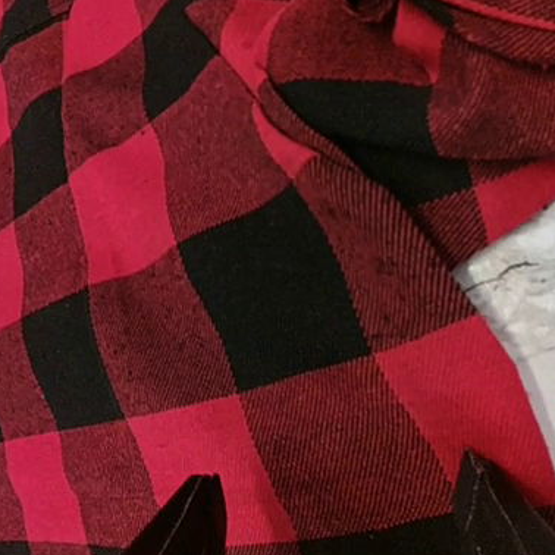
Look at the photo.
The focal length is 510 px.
What left-right shift would put the TCP in line with the red-and-black checked flannel shirt near (x=198, y=140)?
Answer: I need to move sideways to line up with the red-and-black checked flannel shirt near (x=198, y=140), and the move is 36 mm to the left.
what is distance of the red-and-black checked flannel shirt near (x=198, y=140) to the camera
Answer: The camera depth at the red-and-black checked flannel shirt near (x=198, y=140) is 131 mm.
